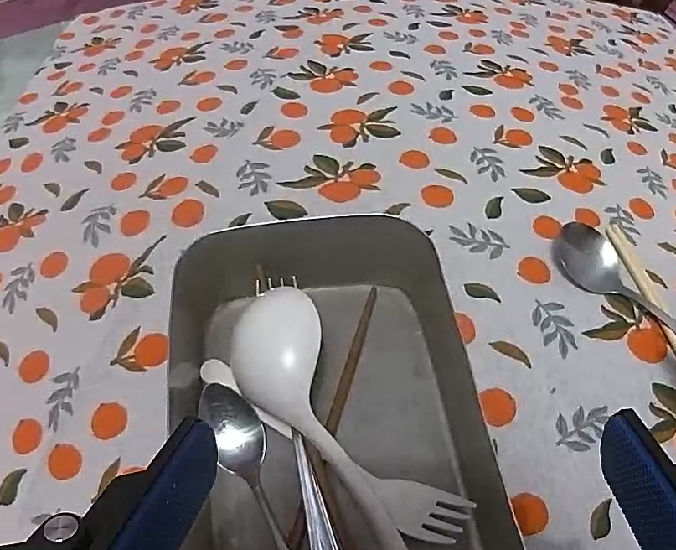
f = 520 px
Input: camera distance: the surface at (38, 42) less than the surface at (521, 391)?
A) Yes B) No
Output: B) No
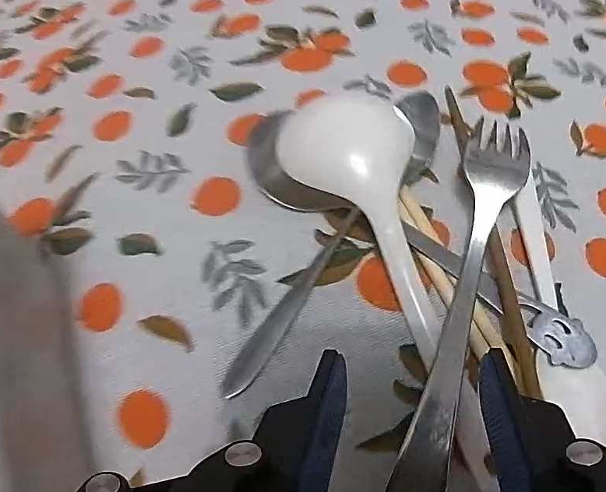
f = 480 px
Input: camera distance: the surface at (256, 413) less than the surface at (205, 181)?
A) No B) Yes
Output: B) Yes
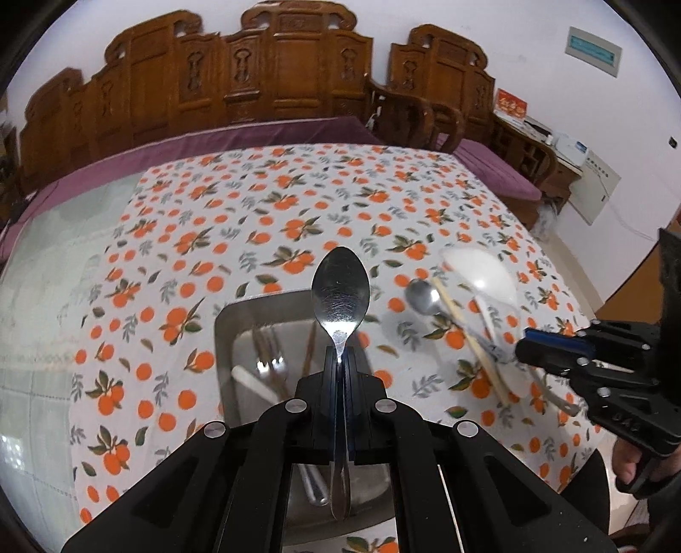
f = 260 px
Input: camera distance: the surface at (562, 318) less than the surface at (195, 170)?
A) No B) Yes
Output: B) Yes
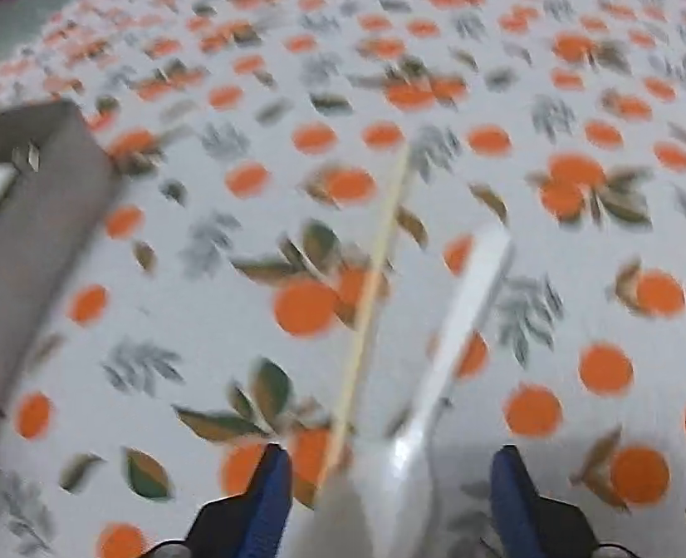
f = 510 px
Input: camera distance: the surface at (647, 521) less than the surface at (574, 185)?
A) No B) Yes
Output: B) Yes
